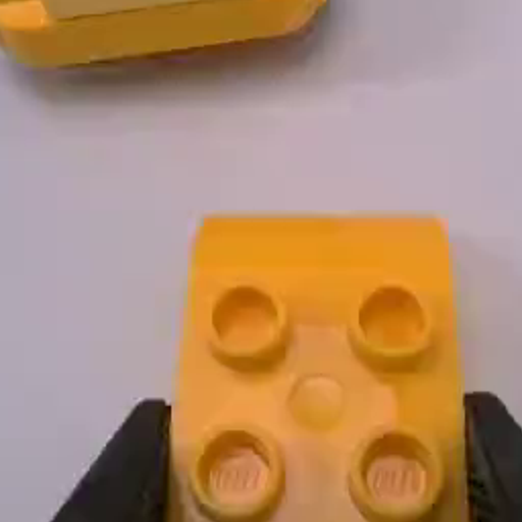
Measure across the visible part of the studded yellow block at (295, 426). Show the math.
Real span ≈ 3.0 cm
Edge pixels: (172, 426), (461, 426)
Apparent span = 461 − 172 = 289 px
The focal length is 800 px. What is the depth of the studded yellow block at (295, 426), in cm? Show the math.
Distance from the camera = focal length × real span ÷ apparent span = 800 × 3.0 ÷ 289 = 8.3 cm
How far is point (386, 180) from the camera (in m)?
0.13
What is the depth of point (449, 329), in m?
0.09
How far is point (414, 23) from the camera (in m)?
0.15
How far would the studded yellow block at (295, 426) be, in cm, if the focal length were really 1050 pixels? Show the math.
Distance from the camera = focal length × real span ÷ apparent span = 1050 × 3.0 ÷ 289 = 10.9 cm
